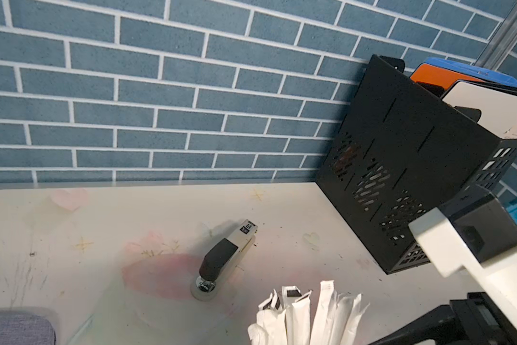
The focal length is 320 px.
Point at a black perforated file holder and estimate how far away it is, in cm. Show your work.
Position in the image: (410, 150)
Edges: (359, 238), (446, 104)
Apparent span = sqrt((446 - 359)^2 + (238 - 104)^2) = 160 px
Physical span: about 26.5 cm
Depth = focal length * physical span / apparent span = 320 * 26.5 / 160 = 53.0 cm
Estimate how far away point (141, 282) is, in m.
0.44
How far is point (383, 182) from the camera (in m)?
0.56
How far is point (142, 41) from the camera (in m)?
0.45
